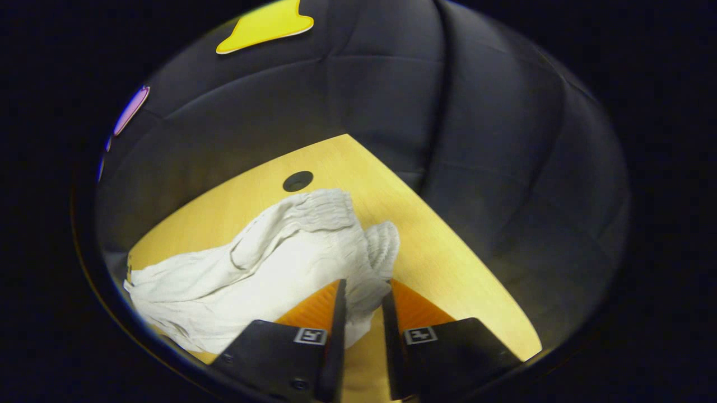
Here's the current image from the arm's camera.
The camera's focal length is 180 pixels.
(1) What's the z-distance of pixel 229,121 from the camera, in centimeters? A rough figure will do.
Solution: About 22 cm.
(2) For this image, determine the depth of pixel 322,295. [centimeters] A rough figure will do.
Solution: About 10 cm.
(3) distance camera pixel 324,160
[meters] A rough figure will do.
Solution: About 0.32 m.
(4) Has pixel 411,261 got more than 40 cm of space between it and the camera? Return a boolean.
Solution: False
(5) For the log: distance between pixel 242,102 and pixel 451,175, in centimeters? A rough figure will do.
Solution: About 48 cm.
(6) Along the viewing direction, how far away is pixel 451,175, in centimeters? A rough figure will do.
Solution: About 40 cm.
